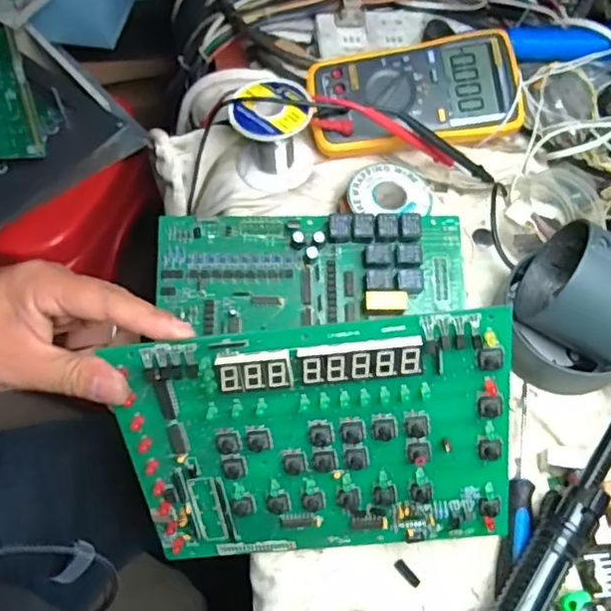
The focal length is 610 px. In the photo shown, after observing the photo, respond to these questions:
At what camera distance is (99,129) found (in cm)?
72.1

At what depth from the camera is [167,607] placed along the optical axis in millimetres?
914

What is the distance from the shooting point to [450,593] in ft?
1.257

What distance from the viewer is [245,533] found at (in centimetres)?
38.3

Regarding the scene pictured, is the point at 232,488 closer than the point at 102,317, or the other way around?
the point at 102,317

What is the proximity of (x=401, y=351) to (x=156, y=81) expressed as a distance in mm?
746

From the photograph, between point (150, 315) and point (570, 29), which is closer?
point (150, 315)

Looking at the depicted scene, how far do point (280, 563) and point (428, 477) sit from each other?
0.389 feet

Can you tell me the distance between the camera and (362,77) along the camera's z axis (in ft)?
1.730

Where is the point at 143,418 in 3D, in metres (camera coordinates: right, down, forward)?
(-0.092, 0.064, 0.345)

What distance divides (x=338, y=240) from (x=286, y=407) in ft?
0.529

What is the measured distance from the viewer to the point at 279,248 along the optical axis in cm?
46.1

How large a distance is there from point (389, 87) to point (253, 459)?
335 mm

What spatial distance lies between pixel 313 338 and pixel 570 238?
0.234m

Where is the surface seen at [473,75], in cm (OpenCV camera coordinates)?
(14.2, -19.5, 52.8)

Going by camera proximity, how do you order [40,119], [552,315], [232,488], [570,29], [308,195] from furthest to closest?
[40,119] > [570,29] > [308,195] > [552,315] > [232,488]

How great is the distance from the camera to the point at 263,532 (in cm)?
38.2

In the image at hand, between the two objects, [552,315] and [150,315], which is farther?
[552,315]

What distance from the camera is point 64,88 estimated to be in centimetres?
75.0

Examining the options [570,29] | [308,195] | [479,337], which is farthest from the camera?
[570,29]

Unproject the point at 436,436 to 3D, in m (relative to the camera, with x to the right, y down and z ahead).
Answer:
(0.074, 0.074, 0.343)

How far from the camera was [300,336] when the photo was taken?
1.049 feet

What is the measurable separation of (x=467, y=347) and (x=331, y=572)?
179mm
